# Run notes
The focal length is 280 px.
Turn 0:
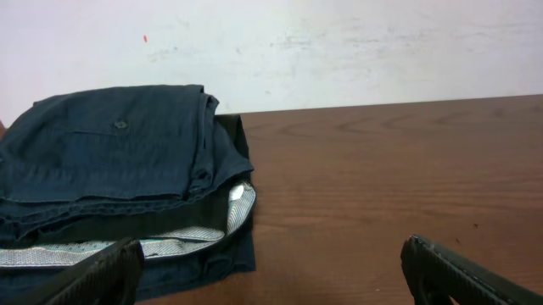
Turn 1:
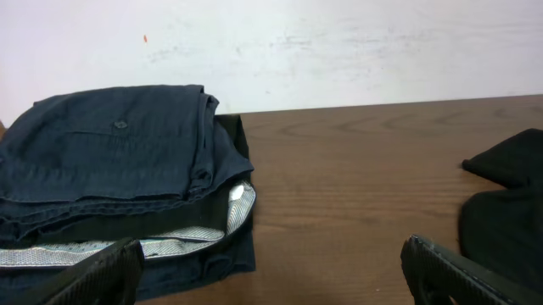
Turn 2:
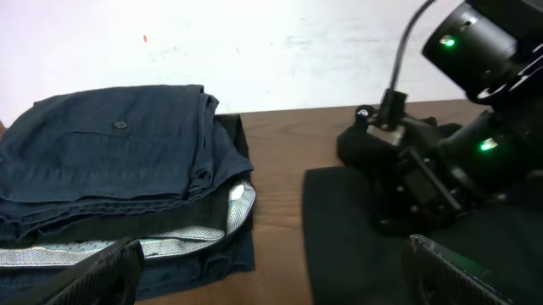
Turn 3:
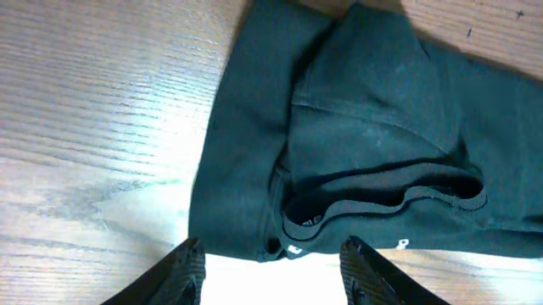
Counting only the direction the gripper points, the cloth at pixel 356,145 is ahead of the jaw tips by 10.4 centimeters.
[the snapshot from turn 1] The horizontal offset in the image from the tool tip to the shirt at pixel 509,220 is 26.6 centimeters right.
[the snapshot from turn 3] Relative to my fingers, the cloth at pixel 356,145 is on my right.
